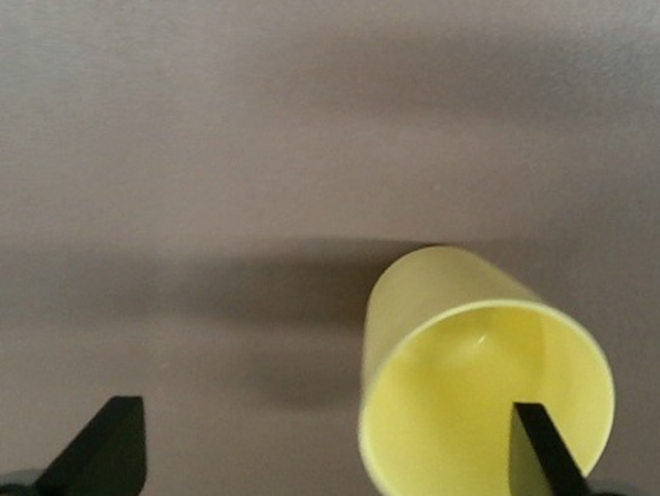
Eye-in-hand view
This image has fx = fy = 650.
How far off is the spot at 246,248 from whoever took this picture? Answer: 0.26 m
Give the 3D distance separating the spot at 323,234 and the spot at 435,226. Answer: 0.04 m
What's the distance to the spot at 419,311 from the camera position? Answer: 0.19 m
